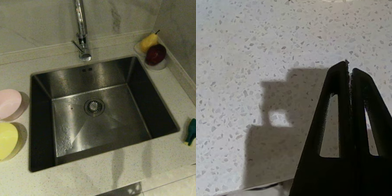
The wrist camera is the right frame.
Camera distance of pixel (270,69)? (in cm)
Answer:
approximately 29.1cm
Pixel (376,67) — depth? (in cm)
Answer:
approximately 27.6cm
Given 20cm, is pixel (299,15) nearer the camera than that? (yes/no)
Answer:
no
What distance separates pixel (281,21) from the camera? (in cm)
Answer:
approximately 30.1cm
